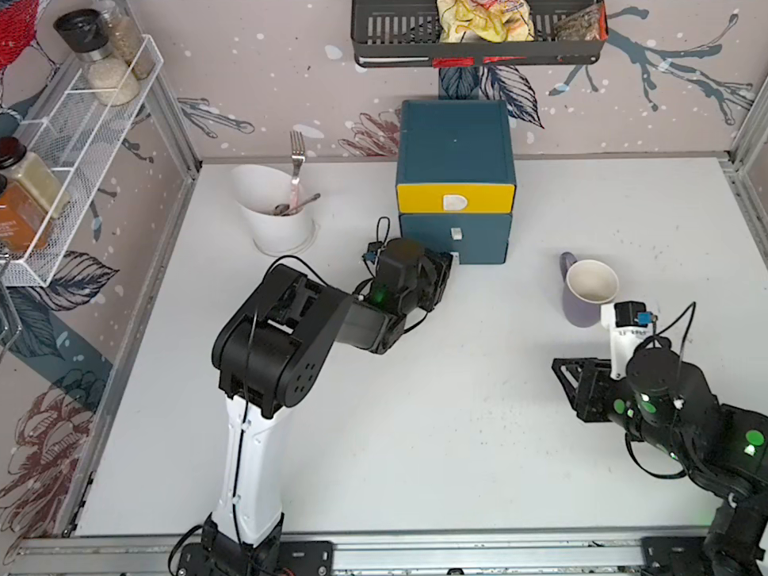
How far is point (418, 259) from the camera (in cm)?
83.3
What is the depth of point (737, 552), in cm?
63.9
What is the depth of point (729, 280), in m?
1.039
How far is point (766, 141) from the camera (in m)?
1.193
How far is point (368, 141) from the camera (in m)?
1.247
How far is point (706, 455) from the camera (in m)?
0.574
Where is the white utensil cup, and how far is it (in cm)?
(290, 229), 102.6 cm
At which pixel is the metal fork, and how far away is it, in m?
(299, 146), 1.046 m
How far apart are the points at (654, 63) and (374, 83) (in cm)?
55.4
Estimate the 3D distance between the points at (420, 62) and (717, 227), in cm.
65.7
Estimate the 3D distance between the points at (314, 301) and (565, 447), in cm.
46.9
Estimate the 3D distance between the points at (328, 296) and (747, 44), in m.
0.953
